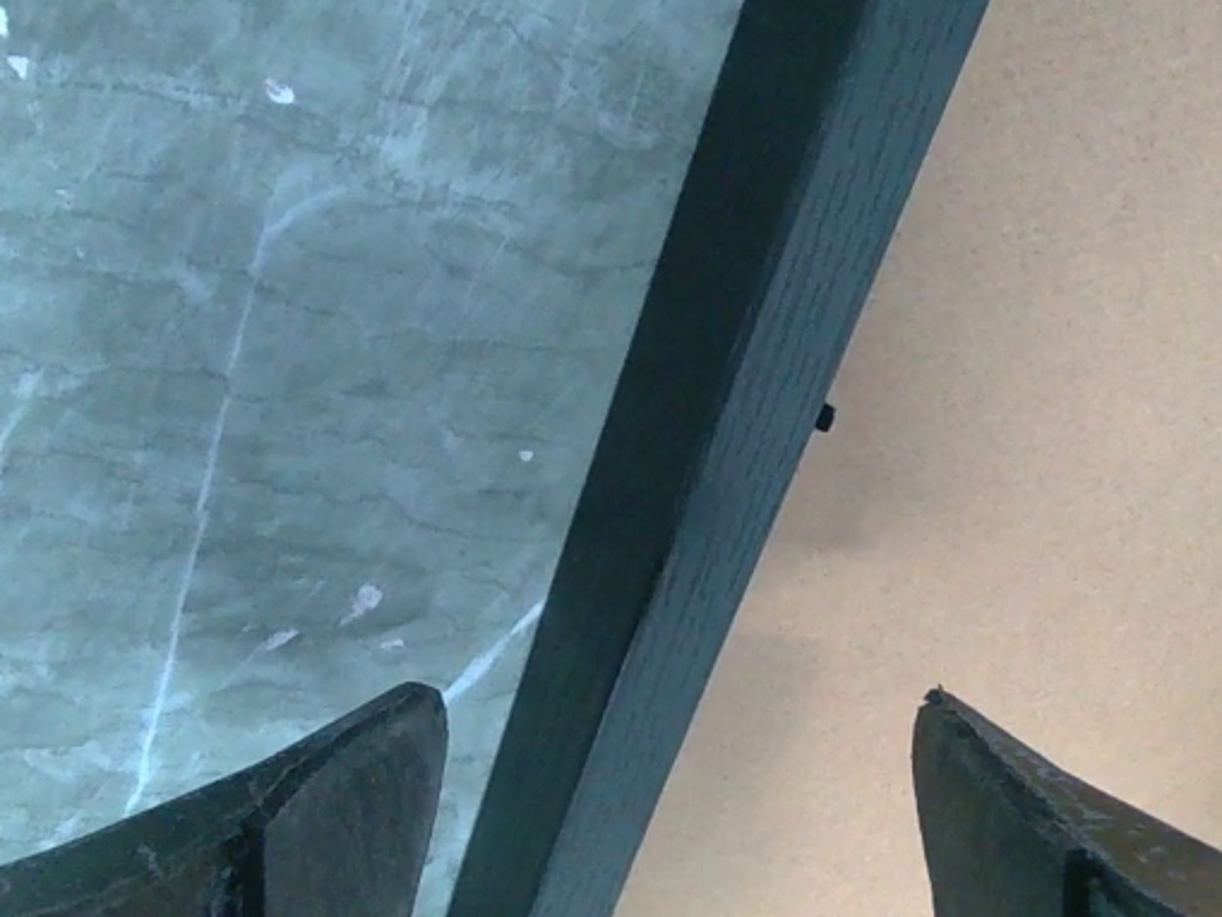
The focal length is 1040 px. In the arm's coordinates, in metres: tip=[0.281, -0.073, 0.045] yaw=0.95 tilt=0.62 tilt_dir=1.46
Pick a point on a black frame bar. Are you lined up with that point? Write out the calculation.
Black frame bar: pixel (841, 66)
Where the gripper would land, going straight down: (628, 652)
Gap right in the image ≈ 0.035 m
Gap up in the image ≈ 0.079 m
Image right, in the arm's axes = (cos(yaw), sin(yaw)) = (cos(0.95), sin(0.95)) = (0.582, 0.813)
Image up, in the arm's axes = (-sin(yaw), cos(yaw)) = (-0.813, 0.582)
Move = gap right × image right + gap up × image up = 0.035 × (0.582, 0.813) + 0.079 × (-0.813, 0.582) = (-0.044, 0.074) m
Goal = tip + move = (0.281, -0.073) + (-0.044, 0.074) = (0.237, 0.001) m
Length of the move = √((-0.044)² + 0.074²) = 0.086 m
Lined up (within 0.02 m)? 0.086 ≥ 0.02, so no
